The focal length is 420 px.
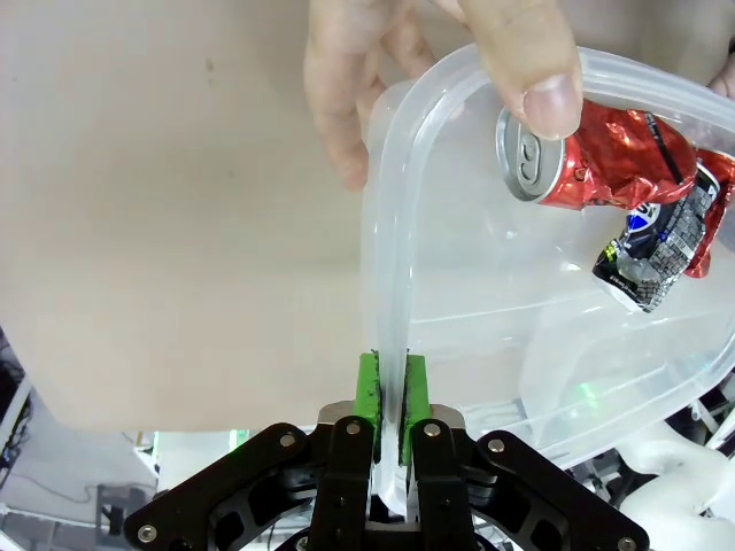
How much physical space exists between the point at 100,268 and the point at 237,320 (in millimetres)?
152

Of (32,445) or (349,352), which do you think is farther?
(32,445)

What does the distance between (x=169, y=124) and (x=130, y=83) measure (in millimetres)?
51

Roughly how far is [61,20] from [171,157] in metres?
0.167

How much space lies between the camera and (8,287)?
0.339 meters

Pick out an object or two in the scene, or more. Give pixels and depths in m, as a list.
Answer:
- red can [597, 160]: 0.182 m
- black can [660, 242]: 0.225 m

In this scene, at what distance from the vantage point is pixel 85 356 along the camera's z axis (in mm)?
403

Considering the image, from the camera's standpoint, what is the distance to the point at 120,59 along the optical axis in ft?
0.843

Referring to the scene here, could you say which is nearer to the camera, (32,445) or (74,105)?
(74,105)

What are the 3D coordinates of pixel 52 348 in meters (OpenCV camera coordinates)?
(-0.375, 0.079, 0.390)

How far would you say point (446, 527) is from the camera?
0.079 meters

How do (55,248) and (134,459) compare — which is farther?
(134,459)

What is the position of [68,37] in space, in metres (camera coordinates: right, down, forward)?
(-0.245, -0.200, 0.233)

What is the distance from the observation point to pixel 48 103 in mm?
258

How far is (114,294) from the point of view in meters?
0.369

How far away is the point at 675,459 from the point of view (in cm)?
55.9

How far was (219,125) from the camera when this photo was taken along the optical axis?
0.305m

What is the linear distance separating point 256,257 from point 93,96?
21.0cm
